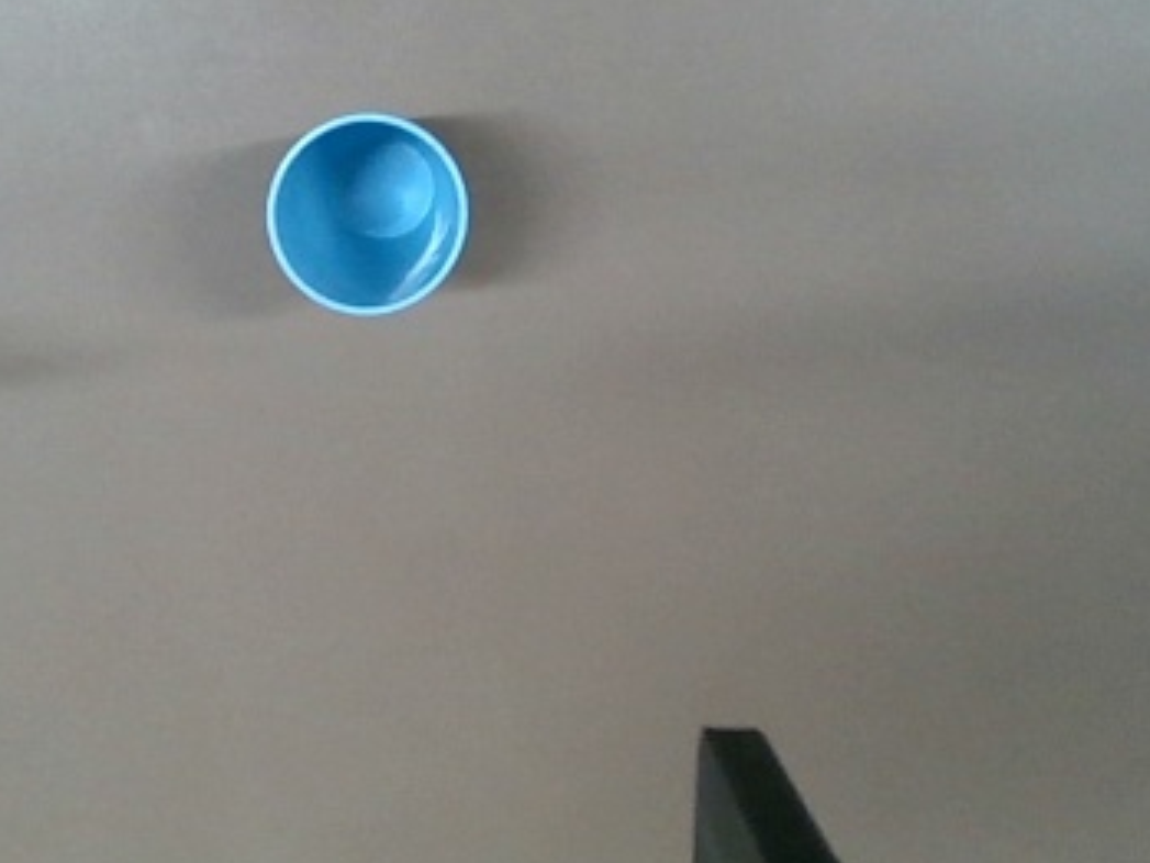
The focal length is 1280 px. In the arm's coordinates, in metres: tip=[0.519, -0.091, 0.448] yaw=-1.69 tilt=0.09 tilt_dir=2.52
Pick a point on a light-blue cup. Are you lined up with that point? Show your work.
Light-blue cup: at (367, 195)
Where the gripper would land: (419, 292)
Offset right in the image ≈ -0.024 m
Offset up in the image ≈ 0.047 m
Image right, in the arm's axes = (cos(yaw), sin(yaw)) = (cos(-1.69), sin(-1.69)) = (-0.119, -0.993)
Image up, in the arm's axes = (-sin(yaw), cos(yaw)) = (0.993, -0.119)
Move = offset right × image right + offset up × image up = -0.024 × (-0.119, -0.993) + 0.047 × (0.993, -0.119) = (0.050, 0.018) m
New position = tip + move = (0.519, -0.091) + (0.050, 0.018) = (0.569, -0.073) m
Length of the move = √(0.050² + 0.018²) = 0.053 m
Lined up (within 0.02 m)? 0.053 ≥ 0.02, so no
